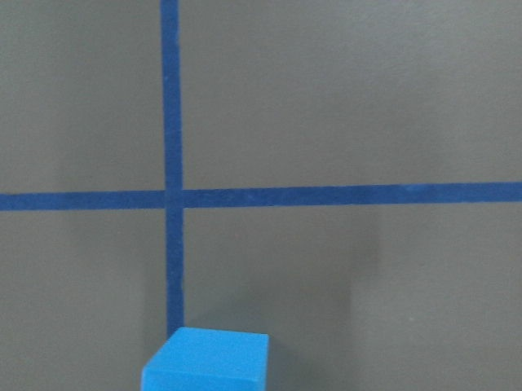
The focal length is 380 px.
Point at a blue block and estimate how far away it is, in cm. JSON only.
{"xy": [200, 360], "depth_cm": 16.9}
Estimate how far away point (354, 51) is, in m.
0.20
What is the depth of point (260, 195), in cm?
20.2
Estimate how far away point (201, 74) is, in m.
0.20
